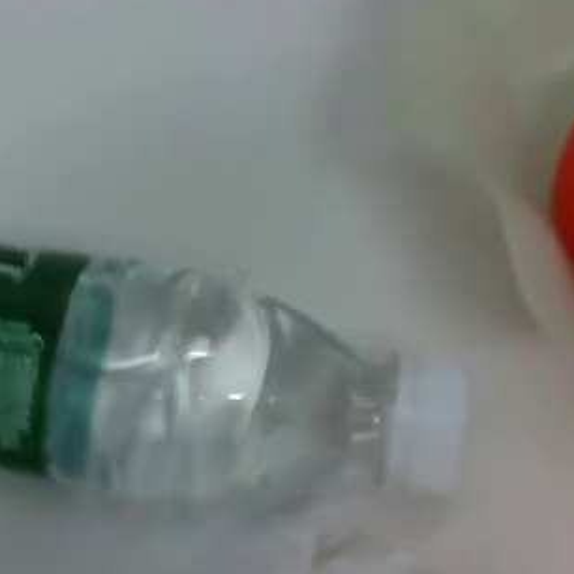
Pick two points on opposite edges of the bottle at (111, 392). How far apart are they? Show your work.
True size ≈ 5.7 cm
Edges: (94, 487), (135, 260)
Size in the image = √((135 - 94)² + (487 - 260)²) = 231 px
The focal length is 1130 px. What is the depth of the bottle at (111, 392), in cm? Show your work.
Depth = focal length × true size / size in the image = 1130 × 5.7 / 231 = 27.9 cm
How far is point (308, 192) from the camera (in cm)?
35.1
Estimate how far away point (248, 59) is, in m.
0.386
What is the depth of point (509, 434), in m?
0.299
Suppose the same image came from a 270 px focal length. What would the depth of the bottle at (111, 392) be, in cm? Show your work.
Depth = focal length × true size / size in the image = 270 × 5.7 / 231 = 6.7 cm
